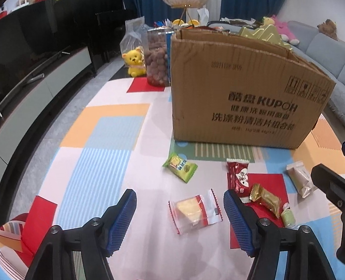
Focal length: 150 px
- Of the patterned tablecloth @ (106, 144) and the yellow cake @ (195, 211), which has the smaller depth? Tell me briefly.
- It's the yellow cake.
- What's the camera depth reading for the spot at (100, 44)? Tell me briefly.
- Looks like 1465 mm.
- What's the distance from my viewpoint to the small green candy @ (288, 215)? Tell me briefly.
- 139 mm from the camera.
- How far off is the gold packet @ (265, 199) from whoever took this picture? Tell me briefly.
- Its depth is about 154 mm.
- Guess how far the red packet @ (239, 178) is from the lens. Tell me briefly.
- About 174 mm from the camera.
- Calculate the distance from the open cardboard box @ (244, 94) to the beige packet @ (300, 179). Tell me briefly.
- Just about 151 mm.
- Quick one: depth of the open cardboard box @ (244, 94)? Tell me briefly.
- I'd say 161 mm.
